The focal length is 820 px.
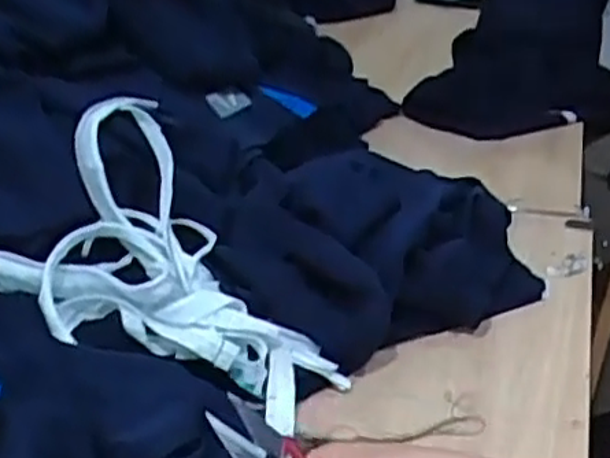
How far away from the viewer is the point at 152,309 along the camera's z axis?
0.589m

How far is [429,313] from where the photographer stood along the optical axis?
642 millimetres

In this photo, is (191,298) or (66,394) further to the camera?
(191,298)

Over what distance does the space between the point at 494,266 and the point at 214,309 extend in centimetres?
23.6

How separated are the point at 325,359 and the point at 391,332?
65 mm

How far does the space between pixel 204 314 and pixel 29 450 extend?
0.548 ft

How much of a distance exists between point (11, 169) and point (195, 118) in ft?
0.614

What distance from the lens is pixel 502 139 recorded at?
0.962 m

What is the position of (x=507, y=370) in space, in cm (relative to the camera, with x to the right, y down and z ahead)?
(15.5, 10.8, 62.5)

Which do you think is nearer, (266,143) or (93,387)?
(93,387)

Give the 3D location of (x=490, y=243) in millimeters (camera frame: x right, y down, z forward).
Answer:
(155, 12, 685)

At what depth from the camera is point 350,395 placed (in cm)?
59.3

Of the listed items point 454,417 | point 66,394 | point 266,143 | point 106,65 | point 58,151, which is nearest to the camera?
point 66,394

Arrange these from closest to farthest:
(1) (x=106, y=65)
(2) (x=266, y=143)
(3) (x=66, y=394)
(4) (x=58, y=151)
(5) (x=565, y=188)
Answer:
(3) (x=66, y=394)
(4) (x=58, y=151)
(1) (x=106, y=65)
(2) (x=266, y=143)
(5) (x=565, y=188)

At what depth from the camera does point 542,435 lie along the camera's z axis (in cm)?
57.5

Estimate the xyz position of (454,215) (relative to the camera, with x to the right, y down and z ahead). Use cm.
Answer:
(12.0, -1.0, 65.9)

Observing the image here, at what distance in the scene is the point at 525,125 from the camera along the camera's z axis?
37.35 inches

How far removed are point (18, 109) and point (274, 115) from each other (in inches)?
11.19

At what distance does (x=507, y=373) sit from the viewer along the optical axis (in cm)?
62.2

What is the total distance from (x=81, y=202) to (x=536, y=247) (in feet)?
1.307

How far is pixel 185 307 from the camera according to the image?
59.6cm

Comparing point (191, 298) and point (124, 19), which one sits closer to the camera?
point (191, 298)

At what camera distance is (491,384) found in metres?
0.607
